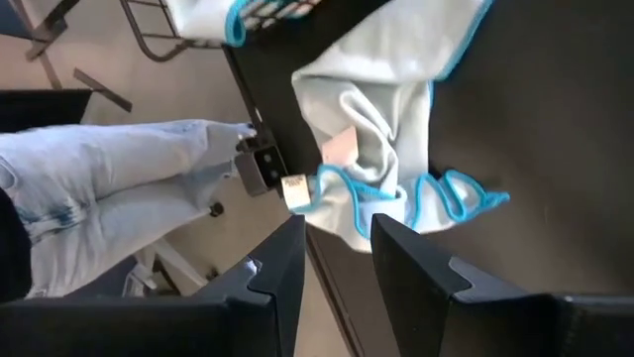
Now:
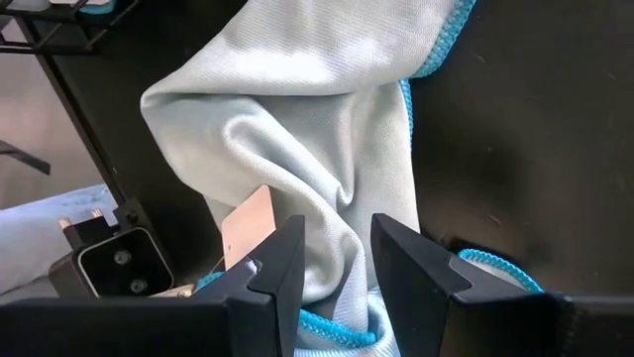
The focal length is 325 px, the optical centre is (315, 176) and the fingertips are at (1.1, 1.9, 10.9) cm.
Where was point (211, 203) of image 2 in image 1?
[317, 134]
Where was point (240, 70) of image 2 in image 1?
[350, 69]
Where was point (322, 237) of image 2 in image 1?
[379, 153]
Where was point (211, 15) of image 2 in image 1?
[327, 32]
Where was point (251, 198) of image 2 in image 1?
[343, 132]
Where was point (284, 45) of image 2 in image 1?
[371, 56]
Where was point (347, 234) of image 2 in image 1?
[391, 153]
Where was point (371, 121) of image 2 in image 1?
[411, 99]
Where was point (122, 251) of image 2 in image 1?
[267, 154]
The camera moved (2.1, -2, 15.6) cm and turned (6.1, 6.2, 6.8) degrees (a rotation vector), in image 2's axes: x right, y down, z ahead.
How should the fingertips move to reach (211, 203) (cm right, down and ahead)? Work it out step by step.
In image 1: (317, 134)
Lens distortion: small
Corrected for the turn = (317, 134) rotated by (-6.1, -6.2, -6.8) degrees = (279, 171)
Disparity in x = 279 - 211 = 68 px
Pixels from centre = 279 - 315 = -36 px
Depth = (focal length · move right - pixels from centre · move ahead) / disparity = (325 · 2.1 - (-36) · 15.6) / 68 = (682.5 - (-561.6)) / 68 = 1244.1 / 68 = 18.3 cm
Right of the camera = (x - centre x) · depth / focal length = (211 - 315) · 18.3 / 325 = -5.9 cm
Down from the camera = (y - centre y) · depth / focal length = (203 - 176) · 18.3 / 325 = 1.5 cm
Offset = (right, down, depth) - fingertips = (-5.9, 1.5, 18.3) - (1.1, 1.9, 10.9) = (-7.0, -0.4, 7.4) cm
Between the fingers? no
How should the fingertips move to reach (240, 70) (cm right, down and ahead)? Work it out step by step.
In image 1: (350, 69)
Lens distortion: small
Corrected for the turn = (350, 69) rotated by (-6.1, -6.2, -6.8) degrees = (304, 105)
Disparity in x = 304 - 240 = 64 px
Pixels from centre = 304 - 315 = -11 px
Depth = (focal length · move right - pixels from centre · move ahead) / disparity = (325 · 2.1 - (-11) · 15.6) / 64 = (682.5 - (-171.6)) / 64 = 854.1 / 64 = 13.3 cm
Right of the camera = (x - centre x) · depth / focal length = (240 - 315) · 13.3 / 325 = -3.1 cm
Down from the camera = (y - centre y) · depth / focal length = (70 - 176) · 13.3 / 325 = -4.3 cm
Offset = (right, down, depth) - fingertips = (-3.1, -4.3, 13.3) - (1.1, 1.9, 10.9) = (-4.2, -6.2, 2.4) cm
Between the fingers? no
